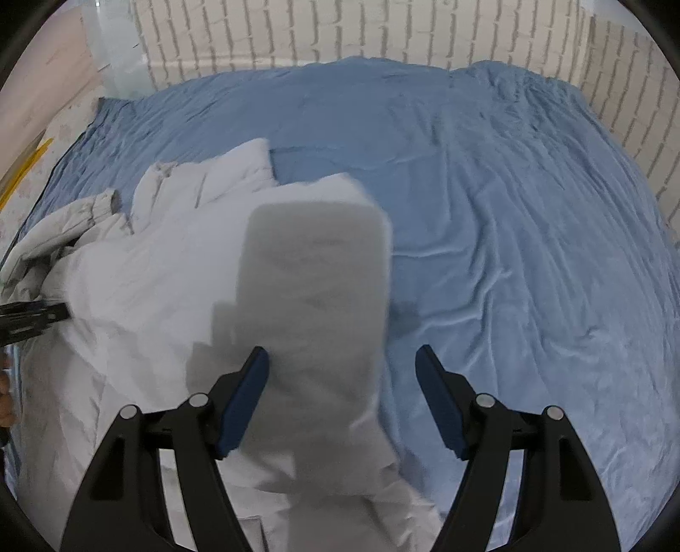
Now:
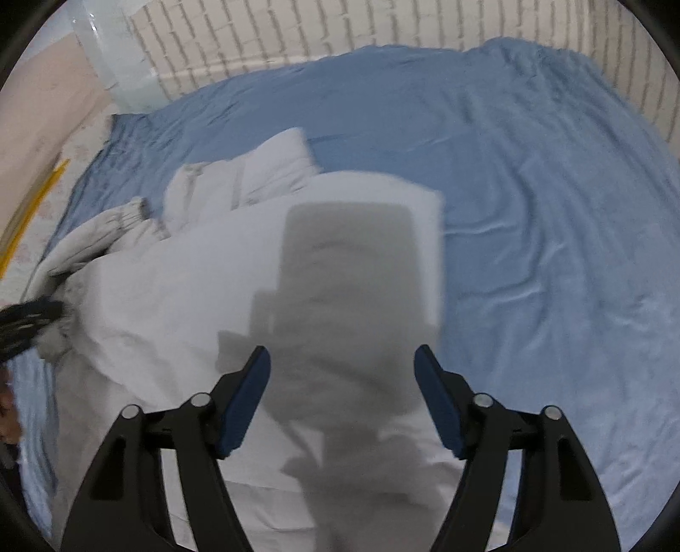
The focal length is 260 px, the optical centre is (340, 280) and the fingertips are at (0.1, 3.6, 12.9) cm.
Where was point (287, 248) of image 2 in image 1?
[246, 258]
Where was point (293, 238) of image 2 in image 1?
[251, 248]
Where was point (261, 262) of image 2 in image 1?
[223, 268]
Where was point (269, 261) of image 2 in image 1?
[230, 268]
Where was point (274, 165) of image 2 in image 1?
[237, 174]
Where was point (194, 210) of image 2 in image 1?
[159, 211]
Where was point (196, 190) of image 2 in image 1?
[162, 192]
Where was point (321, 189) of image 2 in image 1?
[279, 199]
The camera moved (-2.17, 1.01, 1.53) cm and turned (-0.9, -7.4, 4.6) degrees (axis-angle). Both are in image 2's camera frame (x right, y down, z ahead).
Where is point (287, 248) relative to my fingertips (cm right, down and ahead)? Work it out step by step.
Same point in image 1: (246, 258)
Lens distortion: too large to triangulate
Estimated depth ≈ 18.6 cm
Right of the camera = (x - centre x) * depth / focal length = (287 - 340) * 18.6 / 260 = -3.8 cm
Down from the camera = (y - centre y) * depth / focal length = (248 - 280) * 18.6 / 260 = -2.3 cm
Offset = (right, down, depth) - fingertips = (-3.8, -2.3, 18.6) - (0.1, 3.6, 12.9) = (-3.9, -5.9, 5.7) cm
Would closing now pinch that exact spot? no
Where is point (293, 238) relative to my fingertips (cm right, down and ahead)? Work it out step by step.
Same point in image 1: (251, 248)
Lens distortion: too large to triangulate
Estimated depth ≈ 18.8 cm
Right of the camera = (x - centre x) * depth / focal length = (293 - 340) * 18.8 / 260 = -3.4 cm
Down from the camera = (y - centre y) * depth / focal length = (238 - 280) * 18.8 / 260 = -3.0 cm
Offset = (right, down, depth) - fingertips = (-3.4, -3.0, 18.8) - (0.1, 3.6, 12.9) = (-3.5, -6.6, 5.9) cm
Would closing now pinch that exact spot? no
